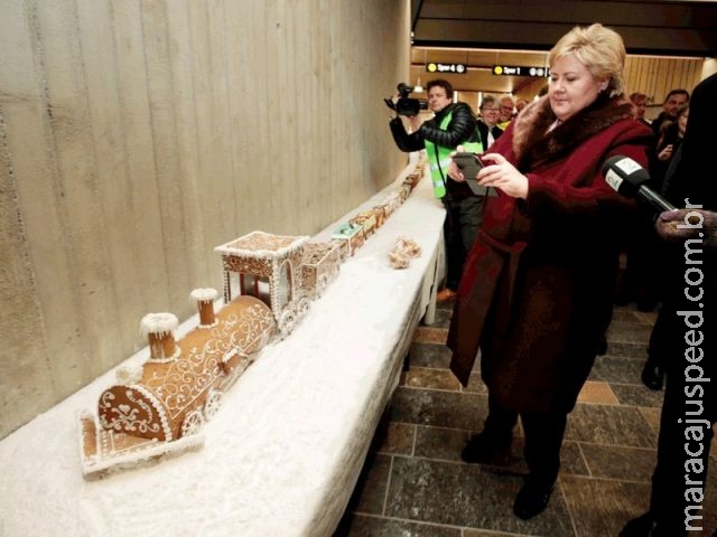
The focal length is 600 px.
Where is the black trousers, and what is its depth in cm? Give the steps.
Position in the image: (459, 233)
Opposite edges: (452, 289), (465, 197)
Size in pixels = √((465 − 452)² + (289 − 197)²) = 93 px
Real size ≈ 57.7 cm
Depth = focal length × real size / size in pixels = 600 × 57.7 / 93 = 372.3 cm
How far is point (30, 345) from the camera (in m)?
1.33
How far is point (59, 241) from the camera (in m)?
1.37
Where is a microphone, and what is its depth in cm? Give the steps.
Position in the image: (632, 181)
Opposite edges: (605, 161), (673, 209)
Size in pixels = √((673 − 605)² + (209 − 161)²) = 83 px
Real size ≈ 18.6 cm
Depth = focal length × real size / size in pixels = 600 × 18.6 / 83 = 134.5 cm
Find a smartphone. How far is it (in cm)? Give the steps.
Position in the image: (472, 171)
Opposite edges: (459, 151), (486, 195)
Size in pixels = √((486 − 459)² + (195 − 151)²) = 52 px
Real size ≈ 15.0 cm
Depth = focal length × real size / size in pixels = 600 × 15.0 / 52 = 173.1 cm
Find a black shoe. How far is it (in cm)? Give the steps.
Position in the image: (485, 448)
Opposite edges: (461, 455), (512, 437)
Size in pixels = √((512 − 461)² + (455 − 437)²) = 54 px
Real size ≈ 19.5 cm
Depth = focal length × real size / size in pixels = 600 × 19.5 / 54 = 216.7 cm
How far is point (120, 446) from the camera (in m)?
1.24
